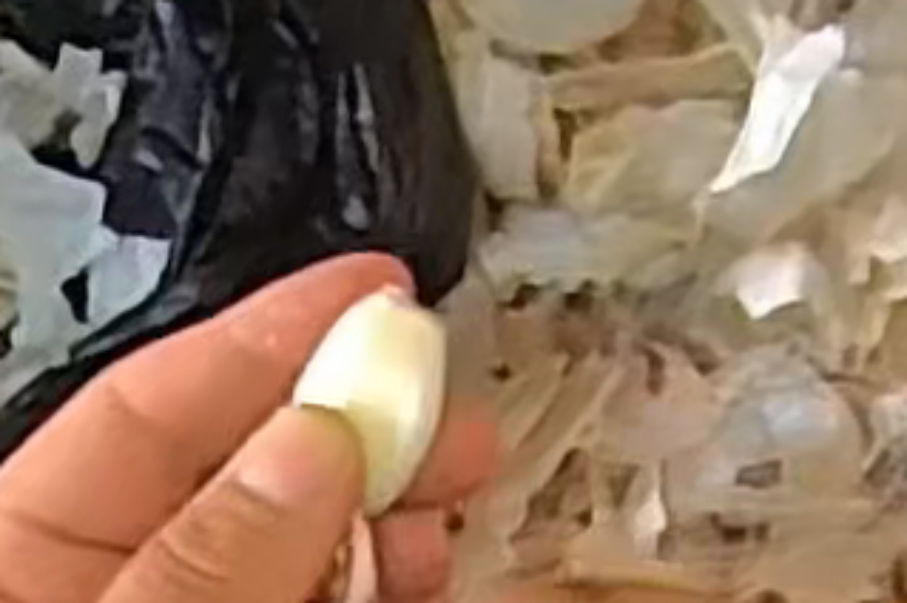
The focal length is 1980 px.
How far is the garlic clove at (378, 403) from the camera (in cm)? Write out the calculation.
Opposite edges: (373, 292), (373, 517)
Actual size ≈ 2.9 cm
Size in the image = 517 - 292 = 225 px
Distance = focal length · actual size / size in the image = 1980 · 2.9 / 225 = 25.5 cm
